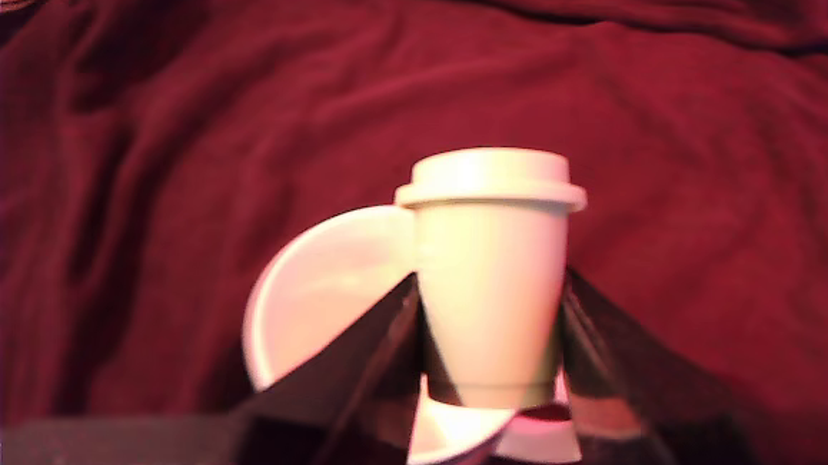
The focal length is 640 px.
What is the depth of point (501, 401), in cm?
10.6
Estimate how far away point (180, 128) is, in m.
0.328
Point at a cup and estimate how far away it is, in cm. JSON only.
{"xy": [491, 206], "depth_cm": 10.5}
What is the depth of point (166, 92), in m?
0.344
